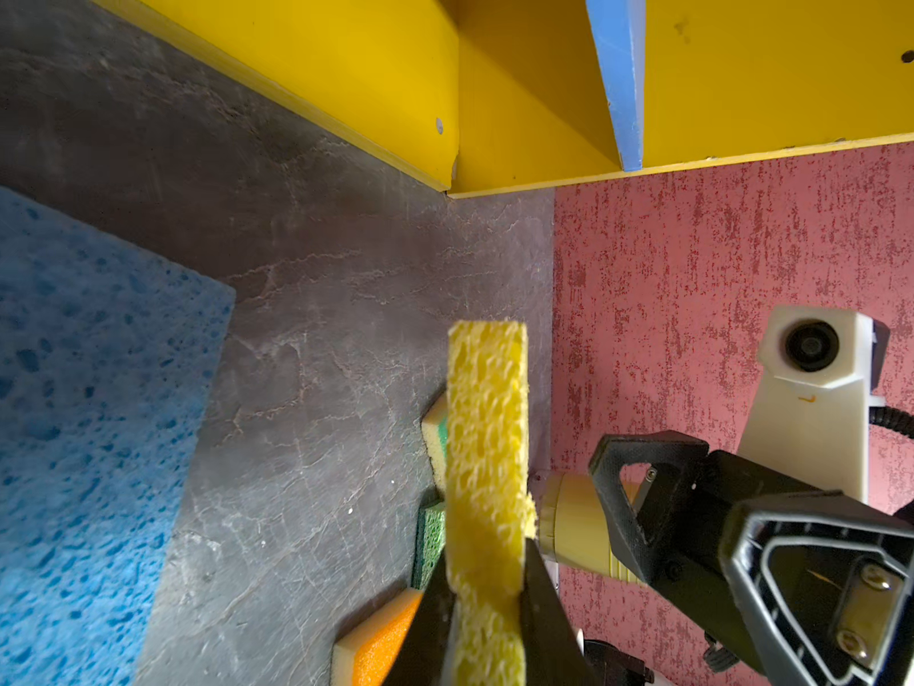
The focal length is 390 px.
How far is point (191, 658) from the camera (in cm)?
14.2
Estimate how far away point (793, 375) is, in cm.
17.1
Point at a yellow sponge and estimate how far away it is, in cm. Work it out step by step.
Position in the image: (488, 501)
Endpoints: (445, 504), (533, 503)
Span in pixels = sqrt((533 - 445)^2 + (504 - 503)^2) = 88 px
Physical span: about 1.7 cm
Depth = focal length * physical span / span in pixels = 390 * 1.7 / 88 = 7.5 cm
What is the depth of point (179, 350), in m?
0.123
